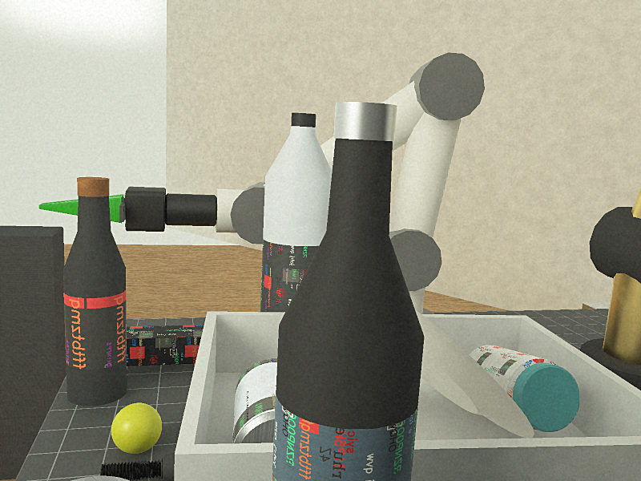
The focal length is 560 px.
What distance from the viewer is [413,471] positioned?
0.390m

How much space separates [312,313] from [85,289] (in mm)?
363

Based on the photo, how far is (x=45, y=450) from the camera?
491 mm

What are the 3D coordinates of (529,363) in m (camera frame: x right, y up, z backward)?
(0.195, -0.115, -0.519)

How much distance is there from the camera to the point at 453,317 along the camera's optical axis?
0.686m

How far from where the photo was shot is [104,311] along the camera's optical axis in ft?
1.836

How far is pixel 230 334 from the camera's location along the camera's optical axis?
0.654 metres

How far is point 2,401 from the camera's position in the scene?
1541mm

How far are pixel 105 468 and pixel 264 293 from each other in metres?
0.298

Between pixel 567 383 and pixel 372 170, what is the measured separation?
353mm

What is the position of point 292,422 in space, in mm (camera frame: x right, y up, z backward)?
(-14, -90, -274)

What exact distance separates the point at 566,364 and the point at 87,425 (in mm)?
495

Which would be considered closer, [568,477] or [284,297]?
[568,477]

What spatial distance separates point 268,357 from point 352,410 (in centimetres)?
41.7

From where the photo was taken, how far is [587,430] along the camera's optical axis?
0.560 metres

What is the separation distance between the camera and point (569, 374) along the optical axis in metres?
0.506

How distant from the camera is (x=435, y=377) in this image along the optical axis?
0.526 meters

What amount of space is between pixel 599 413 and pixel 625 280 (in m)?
0.204

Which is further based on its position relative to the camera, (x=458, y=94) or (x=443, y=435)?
(x=458, y=94)

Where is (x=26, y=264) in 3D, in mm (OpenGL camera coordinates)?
(-786, -65, -1488)

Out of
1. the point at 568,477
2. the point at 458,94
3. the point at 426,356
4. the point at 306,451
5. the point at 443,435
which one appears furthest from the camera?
the point at 458,94

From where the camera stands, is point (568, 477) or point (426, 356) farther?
point (426, 356)

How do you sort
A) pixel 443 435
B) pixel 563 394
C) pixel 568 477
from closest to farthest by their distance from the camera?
pixel 568 477 < pixel 563 394 < pixel 443 435
